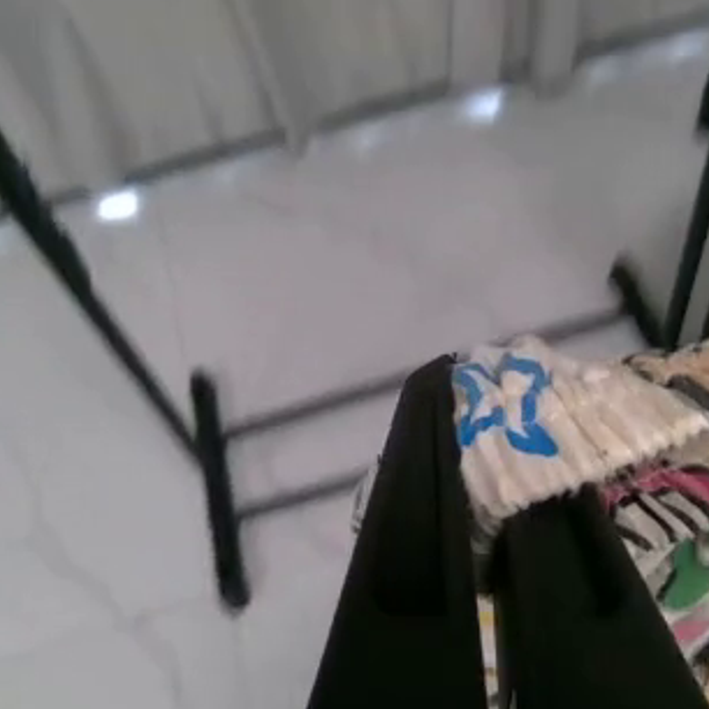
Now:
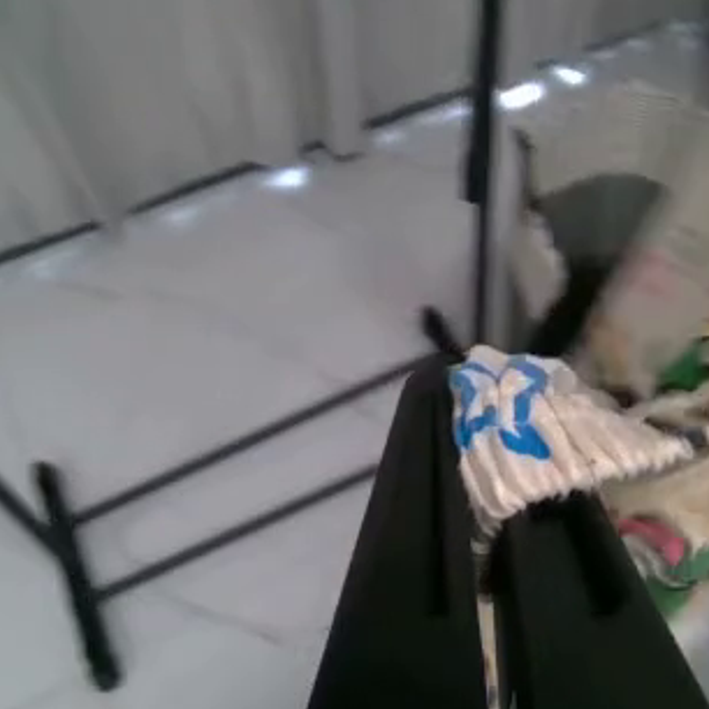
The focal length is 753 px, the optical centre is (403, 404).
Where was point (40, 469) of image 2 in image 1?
[196, 379]
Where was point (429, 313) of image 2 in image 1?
[621, 269]
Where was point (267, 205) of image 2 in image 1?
[461, 134]
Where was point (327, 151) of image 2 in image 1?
[532, 80]
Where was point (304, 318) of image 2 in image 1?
[484, 257]
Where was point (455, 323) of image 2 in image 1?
[653, 281]
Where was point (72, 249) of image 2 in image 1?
[259, 159]
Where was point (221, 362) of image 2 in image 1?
[390, 293]
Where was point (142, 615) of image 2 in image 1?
[276, 542]
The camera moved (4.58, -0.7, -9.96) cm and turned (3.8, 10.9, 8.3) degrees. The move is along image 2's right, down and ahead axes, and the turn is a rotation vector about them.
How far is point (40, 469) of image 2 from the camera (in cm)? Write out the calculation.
Match in image 1: (196, 379)
Lens distortion: small
Without the rotation = (196, 379) rotated by (-3.8, -10.9, -8.3) degrees = (34, 472)
Disparity in x = 34 - 40 = -6 px, too small to triangulate
Depth ≈ 121.0 cm
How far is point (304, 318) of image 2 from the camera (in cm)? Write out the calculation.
Match in image 1: (484, 257)
Lens distortion: small
Without the rotation = (484, 257) rotated by (-3.8, -10.9, -8.3) degrees = (322, 309)
Disparity in x = 322 - 304 = 18 px
Pixels from centre = 322 - 403 = -81 px
Depth = (focal length * move right - pixels from centre * move ahead) / disparity = (753 * 4.58 - (-81) * (-9.96)) / 18 = (3448.74 - 806.76) / 18 = 2641.98 / 18 = 146.8 cm
